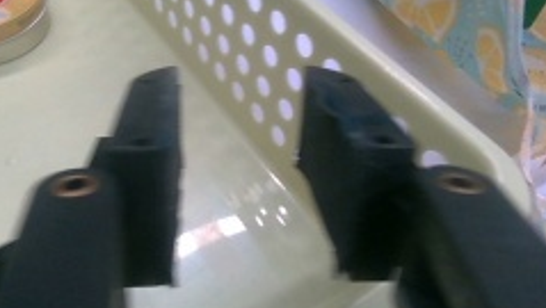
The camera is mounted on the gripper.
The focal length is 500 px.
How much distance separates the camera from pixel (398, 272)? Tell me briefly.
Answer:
From the viewpoint of this photo, pixel (398, 272) is 9.0 cm away.
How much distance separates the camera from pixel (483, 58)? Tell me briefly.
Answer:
From the viewpoint of this photo, pixel (483, 58) is 22.6 cm away.
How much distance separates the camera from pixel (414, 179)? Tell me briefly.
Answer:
From the viewpoint of this photo, pixel (414, 179) is 8.4 cm away.
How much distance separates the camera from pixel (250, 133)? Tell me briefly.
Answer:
From the viewpoint of this photo, pixel (250, 133) is 22.6 cm away.
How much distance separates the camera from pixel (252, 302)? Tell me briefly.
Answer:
From the viewpoint of this photo, pixel (252, 302) is 18.5 cm away.
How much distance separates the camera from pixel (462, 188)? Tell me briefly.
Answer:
From the viewpoint of this photo, pixel (462, 188) is 8.2 cm away.
